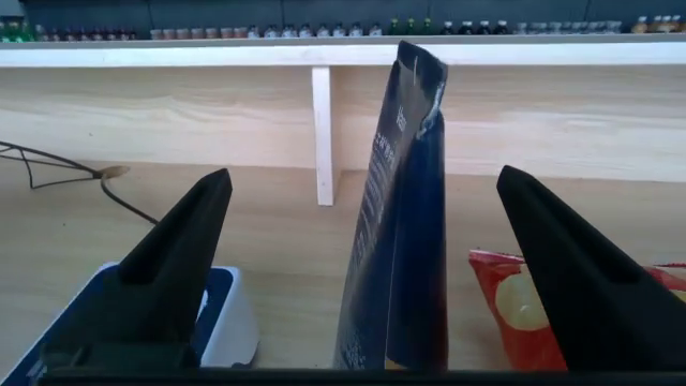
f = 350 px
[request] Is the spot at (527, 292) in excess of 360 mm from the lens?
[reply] Nope
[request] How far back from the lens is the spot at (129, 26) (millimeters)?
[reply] 1868 mm
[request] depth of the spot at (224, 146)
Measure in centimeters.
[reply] 49.0 cm
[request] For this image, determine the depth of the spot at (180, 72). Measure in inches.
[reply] 17.6 in
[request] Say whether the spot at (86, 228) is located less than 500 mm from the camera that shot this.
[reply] Yep
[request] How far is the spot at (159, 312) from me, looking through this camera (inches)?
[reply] 2.7 in
